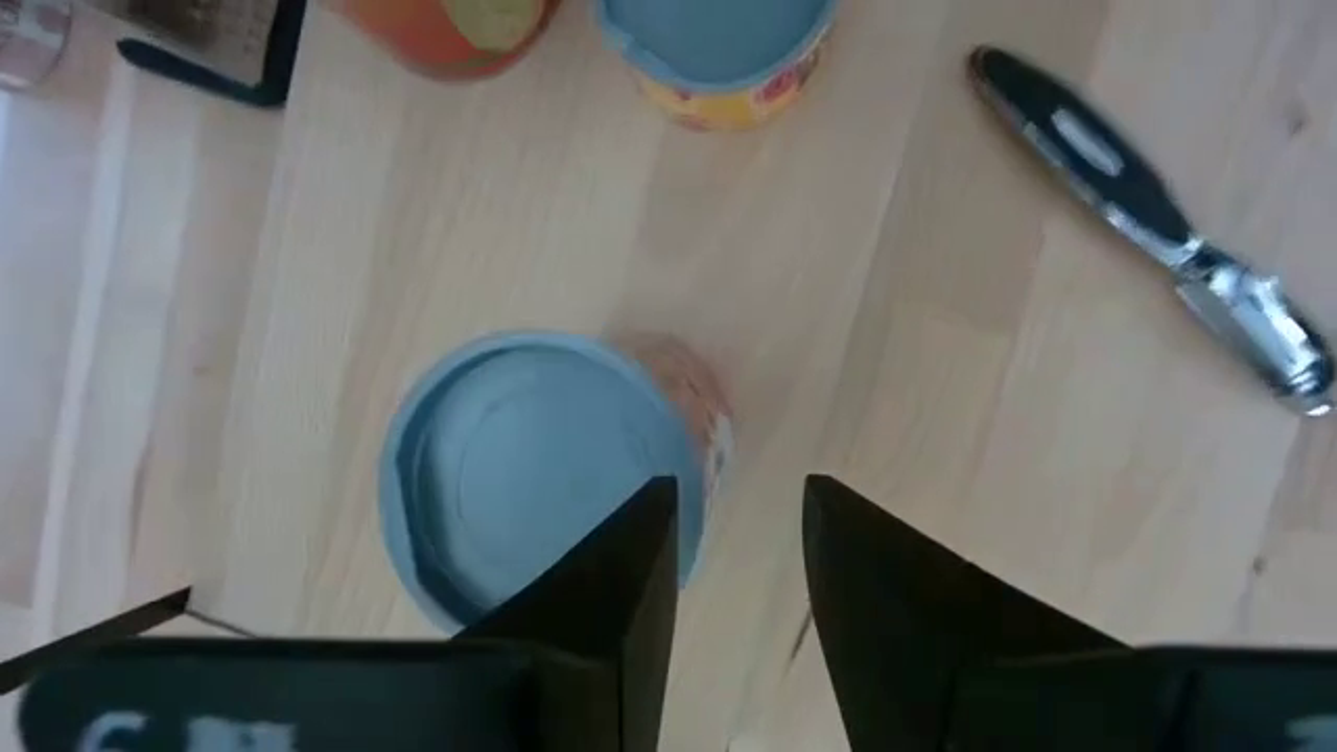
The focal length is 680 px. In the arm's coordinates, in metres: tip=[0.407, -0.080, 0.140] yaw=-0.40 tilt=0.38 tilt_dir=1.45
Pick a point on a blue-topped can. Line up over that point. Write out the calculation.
Blue-topped can: pixel (544, 485)
Going straight down, the gripper lands at: (743, 451)
Offset right in the picture ≈ -0.038 m
Offset up in the picture ≈ -0.001 m
Picture right, in the arm's axes = (cos(yaw), sin(yaw)) = (cos(-0.40), sin(-0.40)) = (0.921, -0.389)
Picture up, in the arm's axes = (-sin(yaw), cos(yaw)) = (0.389, 0.921)
Move = offset right · picture right + offset up · picture up = -0.038 · (0.921, -0.389) + (-0.001) · (0.389, 0.921) = (-0.035, 0.014) m
New position = tip + move = (0.407, -0.080) + (-0.035, 0.014) = (0.372, -0.066) m
Distance to move = √((-0.035)² + 0.014²) = 0.038 m
Already lined up (within 0.02 m)? 0.038 ≥ 0.02, so no
